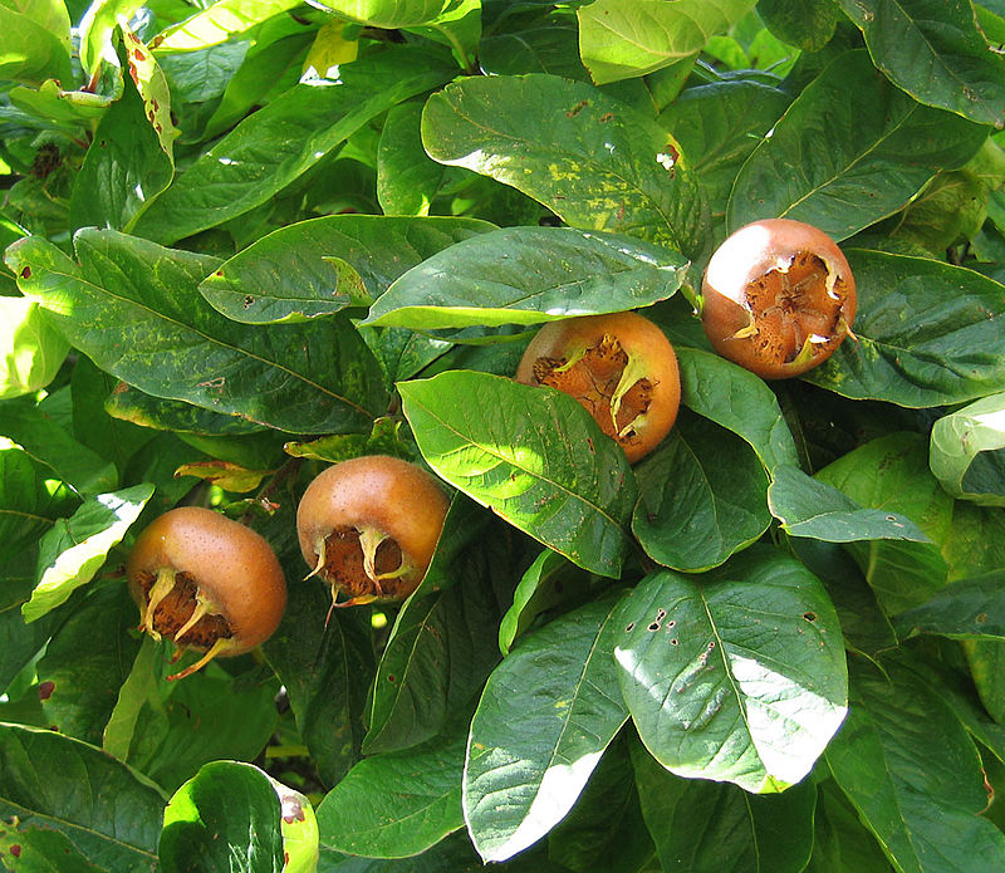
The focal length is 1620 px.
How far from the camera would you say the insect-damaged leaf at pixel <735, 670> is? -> around 354 millimetres
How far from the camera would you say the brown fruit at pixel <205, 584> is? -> around 414 millimetres
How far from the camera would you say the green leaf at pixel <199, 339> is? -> around 424 millimetres
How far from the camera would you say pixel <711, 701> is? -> around 349 millimetres
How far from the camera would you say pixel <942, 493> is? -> around 412 millimetres
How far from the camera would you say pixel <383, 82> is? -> around 470 millimetres
